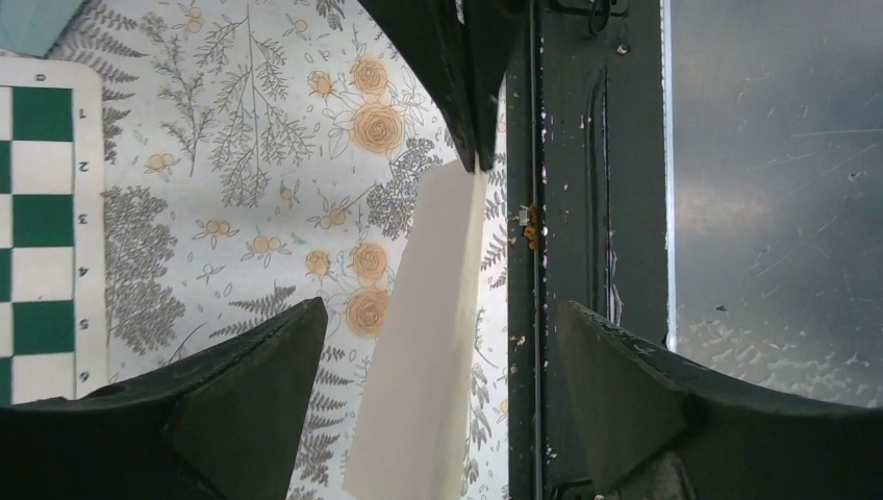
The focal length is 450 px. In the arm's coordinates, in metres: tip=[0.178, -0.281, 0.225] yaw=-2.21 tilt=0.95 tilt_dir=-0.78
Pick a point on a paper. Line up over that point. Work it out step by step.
Paper: at (38, 33)
Where the gripper would land: (388, 295)
Gap right in the image ~ -0.245 m
Gap up in the image ~ 0.180 m
Image right, in the arm's axes = (cos(yaw), sin(yaw)) = (cos(-2.21), sin(-2.21)) = (-0.597, -0.803)
Image up, in the arm's axes = (-sin(yaw), cos(yaw)) = (0.803, -0.597)
Move = gap right * image right + gap up * image up = -0.245 * (-0.597, -0.803) + 0.180 * (0.803, -0.597) = (0.291, 0.089) m
Target = tip + move = (0.178, -0.281) + (0.291, 0.089) = (0.469, -0.192) m
Length of the move = sqrt(0.291**2 + 0.089**2) = 0.304 m
Already lined up (within 0.02 m)? 0.304 >= 0.02, so no
